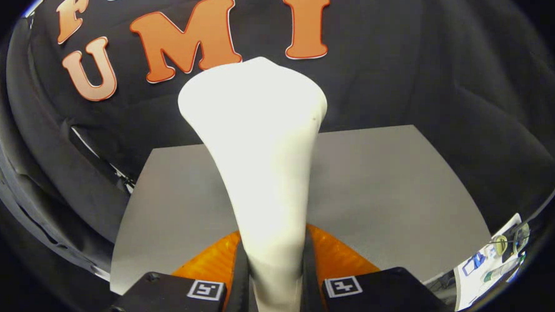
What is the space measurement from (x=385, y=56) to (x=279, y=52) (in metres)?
0.480

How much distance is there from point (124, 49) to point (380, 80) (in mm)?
1103

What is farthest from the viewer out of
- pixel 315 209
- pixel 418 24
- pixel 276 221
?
pixel 418 24

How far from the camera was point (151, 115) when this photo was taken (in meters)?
0.769

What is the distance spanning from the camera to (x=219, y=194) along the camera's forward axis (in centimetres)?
28.1

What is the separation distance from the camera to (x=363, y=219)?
237 mm

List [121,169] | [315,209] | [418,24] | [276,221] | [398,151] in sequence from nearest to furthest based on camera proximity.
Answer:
[276,221] → [315,209] → [398,151] → [418,24] → [121,169]

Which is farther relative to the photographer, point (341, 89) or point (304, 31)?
point (341, 89)

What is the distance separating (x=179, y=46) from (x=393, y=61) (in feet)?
2.955

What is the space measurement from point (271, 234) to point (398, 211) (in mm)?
218

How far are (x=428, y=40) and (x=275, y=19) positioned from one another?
2.447 ft

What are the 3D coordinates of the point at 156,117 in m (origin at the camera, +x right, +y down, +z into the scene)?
(-0.537, -0.188, 0.780)

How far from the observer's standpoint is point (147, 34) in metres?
0.485

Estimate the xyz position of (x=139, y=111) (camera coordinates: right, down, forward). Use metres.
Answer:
(-0.609, -0.218, 0.739)

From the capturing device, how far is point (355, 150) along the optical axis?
33.5 cm

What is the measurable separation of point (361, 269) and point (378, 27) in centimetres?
94.5

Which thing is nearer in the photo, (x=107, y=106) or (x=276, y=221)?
(x=276, y=221)

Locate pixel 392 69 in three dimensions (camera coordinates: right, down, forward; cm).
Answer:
(53.6, -45.7, 76.5)

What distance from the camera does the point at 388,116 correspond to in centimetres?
96.8

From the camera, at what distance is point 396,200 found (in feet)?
0.827

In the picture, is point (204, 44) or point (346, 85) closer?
point (204, 44)

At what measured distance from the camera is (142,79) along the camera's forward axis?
0.627 m

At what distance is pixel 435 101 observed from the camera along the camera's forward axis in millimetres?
772
